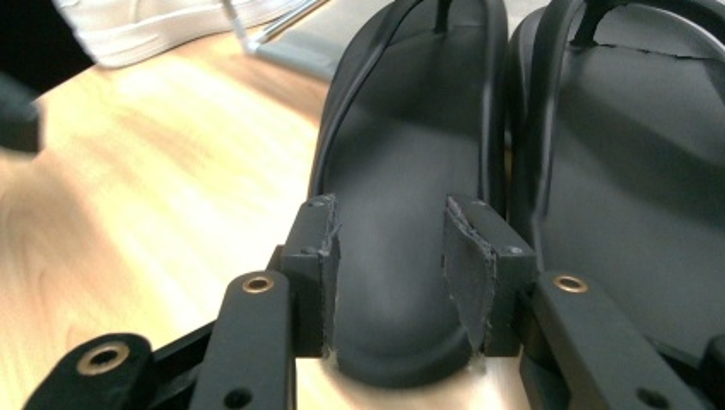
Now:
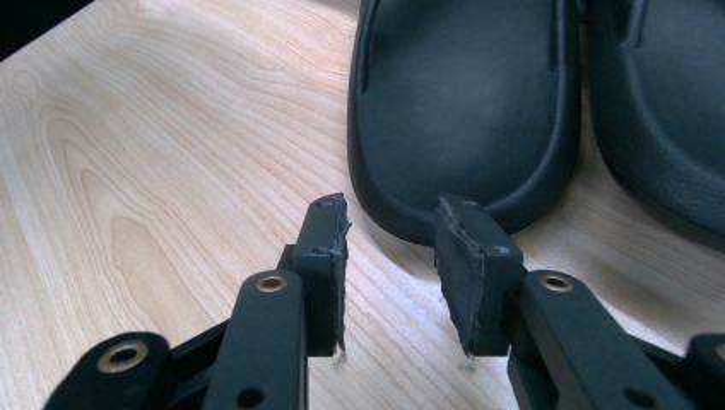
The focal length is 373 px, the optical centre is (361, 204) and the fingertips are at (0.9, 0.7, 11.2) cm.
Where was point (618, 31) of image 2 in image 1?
[529, 203]
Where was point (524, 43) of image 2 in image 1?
[456, 179]
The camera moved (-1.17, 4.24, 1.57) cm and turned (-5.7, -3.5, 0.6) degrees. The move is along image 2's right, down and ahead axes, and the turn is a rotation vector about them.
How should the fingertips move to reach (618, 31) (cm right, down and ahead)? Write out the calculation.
In image 1: (529, 203)
Lens distortion: small
Corrected for the turn = (529, 203) rotated by (5.7, 3.5, -0.6) degrees = (558, 163)
Parallax in y = 163 - 31 = 132 px
Pixels from centre = 163 - 204 = -41 px
Depth = (focal length * move down - pixels from centre * move ahead) / parallax = (373 * 4.24 - (-41) * 1.57) / 132 = (1581.52 - (-64.37)) / 132 = 1645.89 / 132 = 12.5 cm
Right of the camera = (x - centre x) * depth / focal length = (618 - 361) * 12.5 / 373 = 8.6 cm
Down from the camera = (y - centre y) * depth / focal length = (31 - 204) * 12.5 / 373 = -5.8 cm
Offset = (right, down, depth) - fingertips = (8.6, -5.8, 12.5) - (0.9, 0.7, 11.2) = (7.7, -6.5, 1.3) cm
Would closing now pinch that exact spot? no
